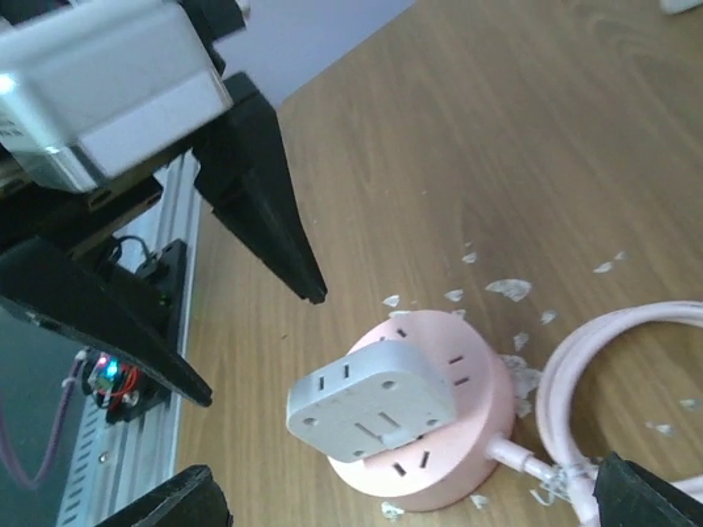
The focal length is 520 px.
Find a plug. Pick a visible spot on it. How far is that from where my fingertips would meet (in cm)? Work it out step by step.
Where the fingertips would meet: at (412, 492), depth ≈ 9.6 cm
Plug: at (371, 403), depth ≈ 21.1 cm
Ahead = object depth − fingertip depth = 21.1 − 9.6 = 11.5 cm
Right of the fingertips ≈ -1.6 cm
Down from the fingertips ≈ 0.3 cm
Total distance = √(ahead² + right² + down²) = √(11.5² + (-1.6)² + 0.3²) = 11.6 cm
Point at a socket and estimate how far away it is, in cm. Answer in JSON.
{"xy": [426, 475], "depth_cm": 23.0}
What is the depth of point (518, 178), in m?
0.336
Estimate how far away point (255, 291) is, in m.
0.429
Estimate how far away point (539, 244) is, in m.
0.300
